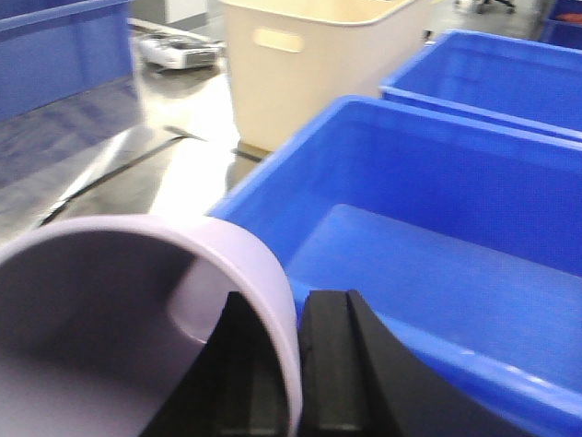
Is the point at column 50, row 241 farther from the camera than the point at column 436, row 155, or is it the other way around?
the point at column 436, row 155
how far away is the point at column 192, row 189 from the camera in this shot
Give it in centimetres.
67 centimeters
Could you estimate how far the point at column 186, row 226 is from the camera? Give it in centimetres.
11 centimeters
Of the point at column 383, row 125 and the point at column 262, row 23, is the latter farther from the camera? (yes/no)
yes
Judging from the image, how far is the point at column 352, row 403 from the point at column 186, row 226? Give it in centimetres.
5 centimeters
